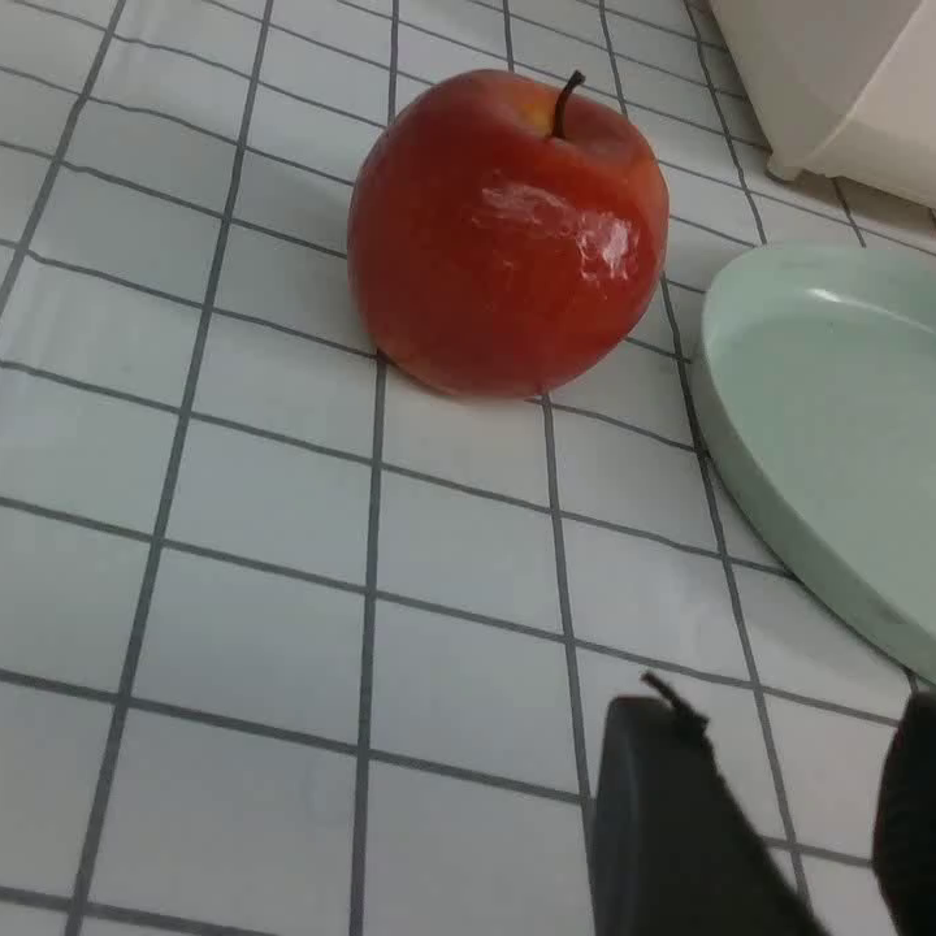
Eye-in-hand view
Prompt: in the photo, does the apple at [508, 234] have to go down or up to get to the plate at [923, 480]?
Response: Down.

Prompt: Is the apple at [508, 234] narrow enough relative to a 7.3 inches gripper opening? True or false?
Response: True.

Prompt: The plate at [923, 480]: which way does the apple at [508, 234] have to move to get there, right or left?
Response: Right.

